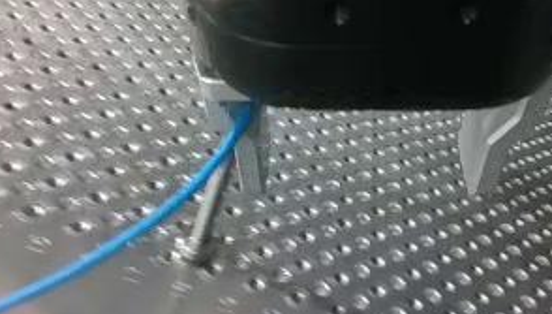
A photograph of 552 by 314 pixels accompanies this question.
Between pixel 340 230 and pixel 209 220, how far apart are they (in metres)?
0.09

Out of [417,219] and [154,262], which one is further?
[417,219]

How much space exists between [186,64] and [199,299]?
0.604ft

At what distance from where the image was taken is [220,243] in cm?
27.4

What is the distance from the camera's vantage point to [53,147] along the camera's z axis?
0.29 m

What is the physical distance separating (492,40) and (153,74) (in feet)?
0.97

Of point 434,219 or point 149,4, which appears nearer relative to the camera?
point 434,219

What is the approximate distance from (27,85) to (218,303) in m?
0.16

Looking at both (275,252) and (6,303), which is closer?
(6,303)

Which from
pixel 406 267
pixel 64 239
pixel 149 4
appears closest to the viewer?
pixel 64 239

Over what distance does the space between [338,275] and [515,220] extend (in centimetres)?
15.7

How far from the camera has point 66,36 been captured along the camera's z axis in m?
0.36

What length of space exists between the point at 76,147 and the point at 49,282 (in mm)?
86

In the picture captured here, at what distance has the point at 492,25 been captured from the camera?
3.36 inches

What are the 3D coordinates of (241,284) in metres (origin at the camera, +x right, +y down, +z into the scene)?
(-0.015, 0.057, 0.259)

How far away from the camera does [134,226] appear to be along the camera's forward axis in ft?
0.86

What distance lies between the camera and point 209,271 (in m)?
0.26

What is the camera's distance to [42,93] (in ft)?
1.03

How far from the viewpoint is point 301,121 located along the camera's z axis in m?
0.37

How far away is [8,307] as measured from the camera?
0.706 feet

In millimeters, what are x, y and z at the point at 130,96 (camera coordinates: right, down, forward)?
(-83, -35, 335)

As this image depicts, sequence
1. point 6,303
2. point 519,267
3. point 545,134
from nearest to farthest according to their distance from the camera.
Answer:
point 6,303 → point 519,267 → point 545,134

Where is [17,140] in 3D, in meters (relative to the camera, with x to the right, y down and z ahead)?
(-0.122, -0.008, 0.282)
